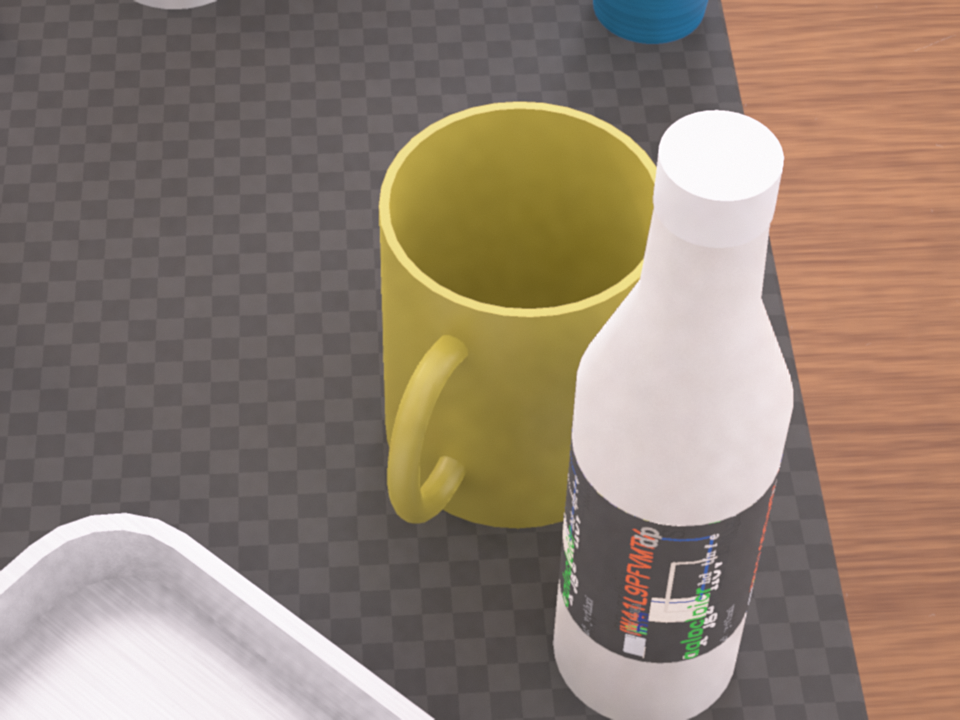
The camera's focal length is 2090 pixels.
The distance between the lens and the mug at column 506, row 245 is 73 cm.
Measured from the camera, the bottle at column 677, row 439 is 55 cm away.
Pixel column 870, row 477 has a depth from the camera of 172 cm.
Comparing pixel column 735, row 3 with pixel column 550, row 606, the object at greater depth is pixel column 735, row 3.
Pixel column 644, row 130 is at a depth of 83 cm.
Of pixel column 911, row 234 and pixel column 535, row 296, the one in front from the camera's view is pixel column 535, row 296.
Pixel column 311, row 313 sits 77 cm from the camera.
